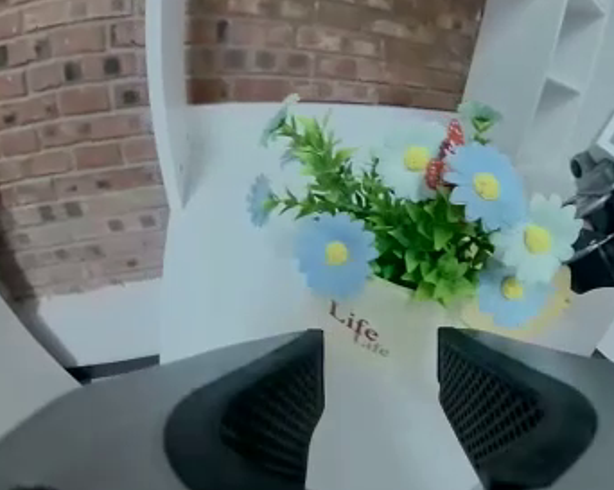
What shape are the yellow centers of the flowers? The yellow centers are round.
distance from camera to point (164, 166)? approximately 306 mm
Find the distance between the white flower pot at pixel (383, 433) and the camera. approximately 170 mm
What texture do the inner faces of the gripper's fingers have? A fine raised grid
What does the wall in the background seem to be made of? Bricks
